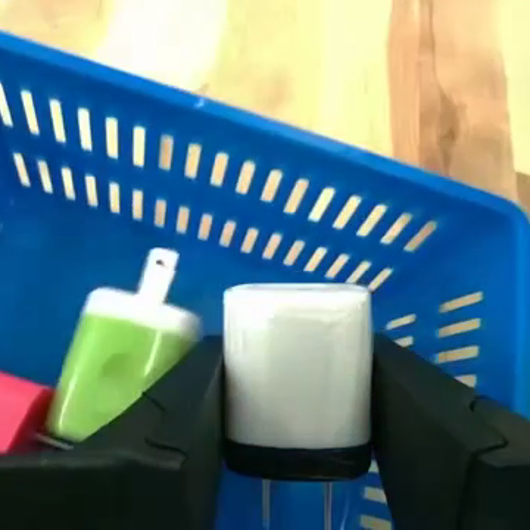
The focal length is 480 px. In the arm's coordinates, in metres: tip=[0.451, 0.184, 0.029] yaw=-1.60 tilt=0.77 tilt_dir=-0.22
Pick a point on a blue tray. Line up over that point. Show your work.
Blue tray: pixel (471, 237)
Spot straight below the gripper: (298, 352)
Gap right in the image ≈ 0.044 m
Gap up in the image ≈ 0.028 m
Image right, in the arm's axes = (cos(yaw), sin(yaw)) = (cos(-1.60), sin(-1.60)) = (-0.029, -1.000)
Image up, in the arm's axes = (-sin(yaw), cos(yaw)) = (1.000, -0.029)
Move = gap right · image right + gap up · image up = 0.044 · (-0.029, -1.000) + 0.028 · (1.000, -0.029) = (0.027, -0.045) m
Target = tip + move = (0.451, 0.184) + (0.027, -0.045) = (0.478, 0.139) m
Distance to move = √(0.027² + (-0.045)²) = 0.052 m
Lined up already (within 0.02 m)? 0.052 ≥ 0.02, so no
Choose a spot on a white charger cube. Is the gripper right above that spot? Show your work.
White charger cube: pixel (298, 361)
Spot straight below the gripper: (298, 352)
Gap right in the image ≈ -0.007 m
Gap up in the image ≈ -0.007 m
Image right, in the arm's axes = (cos(yaw), sin(yaw)) = (cos(-1.60), sin(-1.60)) = (-0.029, -1.000)
Image up, in the arm's axes = (-sin(yaw), cos(yaw)) = (1.000, -0.029)
Move = gap right · image right + gap up · image up = -0.007 · (-0.029, -1.000) + (-0.007) · (1.000, -0.029) = (-0.007, 0.007) m
Target = tip + move = (0.451, 0.184) + (-0.007, 0.007) = (0.444, 0.191) m
Distance to move = √((-0.007)² + 0.007²) = 0.010 m
Lined up (within 0.02 m)? 0.010 < 0.02, so yes
